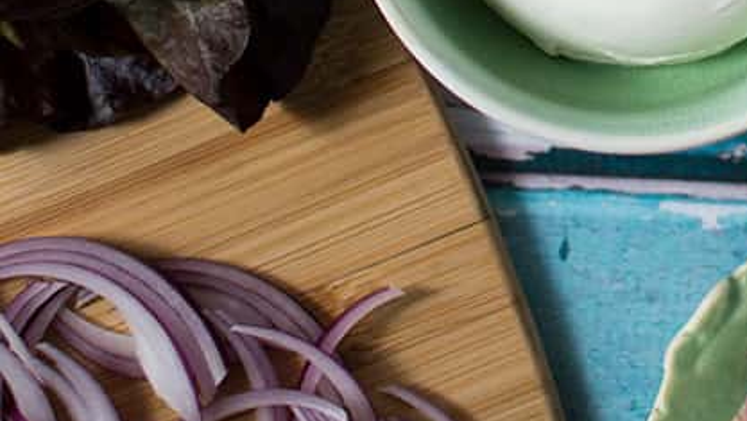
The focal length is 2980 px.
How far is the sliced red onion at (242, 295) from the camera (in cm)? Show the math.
Edges: (164, 269), (321, 325)
Physical size: about 3.6 cm
Size in pixels = sqrt((321 - 164)^2 + (325 - 269)^2) = 167 px
Depth = focal length * physical size / size in pixels = 2980 * 3.6 / 167 = 64.2 cm
